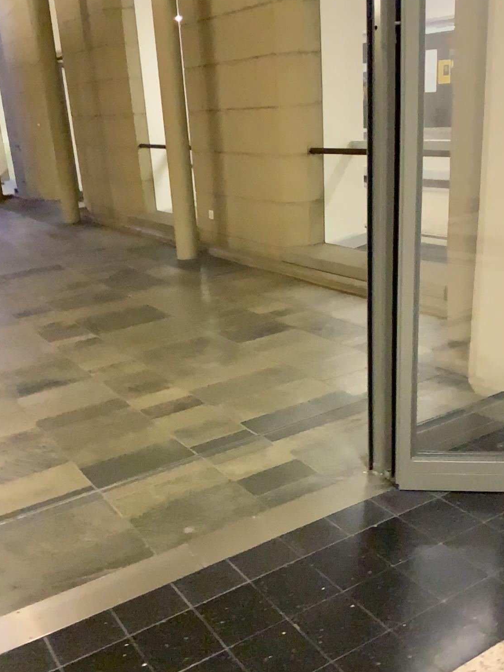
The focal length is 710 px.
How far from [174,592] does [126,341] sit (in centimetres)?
253

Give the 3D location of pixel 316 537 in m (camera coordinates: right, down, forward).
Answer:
(0.21, 0.68, 2.38)

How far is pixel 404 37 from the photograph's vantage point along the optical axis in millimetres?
2149

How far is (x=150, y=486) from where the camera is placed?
276cm

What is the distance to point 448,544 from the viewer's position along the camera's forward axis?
90.2 inches

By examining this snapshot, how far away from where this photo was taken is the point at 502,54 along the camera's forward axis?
89.3 inches

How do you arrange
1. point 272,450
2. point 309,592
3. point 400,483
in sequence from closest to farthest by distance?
point 309,592 < point 400,483 < point 272,450

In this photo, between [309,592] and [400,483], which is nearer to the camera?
[309,592]

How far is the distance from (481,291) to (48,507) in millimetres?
2040

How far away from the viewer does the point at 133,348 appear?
4.37m

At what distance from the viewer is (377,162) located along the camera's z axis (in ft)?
7.87

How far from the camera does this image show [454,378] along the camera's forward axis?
3.56m

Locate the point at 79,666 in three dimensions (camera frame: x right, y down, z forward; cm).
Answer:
(-46, 88, 187)

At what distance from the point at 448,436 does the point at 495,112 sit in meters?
1.20

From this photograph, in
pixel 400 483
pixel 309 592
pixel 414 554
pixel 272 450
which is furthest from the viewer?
pixel 272 450

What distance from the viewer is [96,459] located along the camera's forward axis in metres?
3.01

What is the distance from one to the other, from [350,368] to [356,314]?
3.50ft

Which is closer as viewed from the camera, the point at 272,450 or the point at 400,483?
the point at 400,483

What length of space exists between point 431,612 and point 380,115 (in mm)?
1516

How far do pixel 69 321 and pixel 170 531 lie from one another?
2783mm

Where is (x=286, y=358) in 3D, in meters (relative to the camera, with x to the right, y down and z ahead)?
(0.19, 0.13, 4.05)

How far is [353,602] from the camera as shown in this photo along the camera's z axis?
206cm
